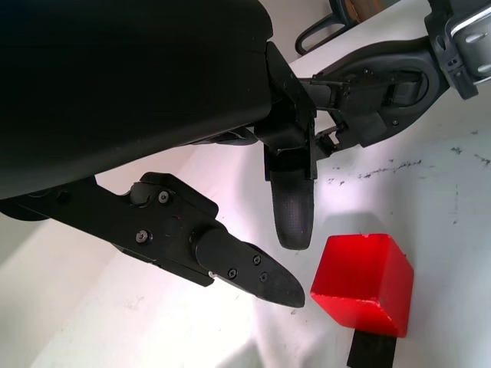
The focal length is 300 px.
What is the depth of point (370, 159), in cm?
31.4
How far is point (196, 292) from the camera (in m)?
0.332
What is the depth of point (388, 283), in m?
0.180
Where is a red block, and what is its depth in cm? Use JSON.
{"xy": [364, 284], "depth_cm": 17.8}
